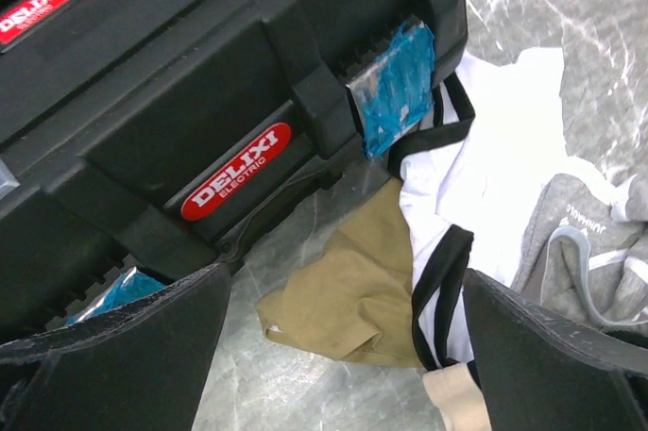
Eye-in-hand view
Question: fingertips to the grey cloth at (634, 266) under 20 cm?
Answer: nope

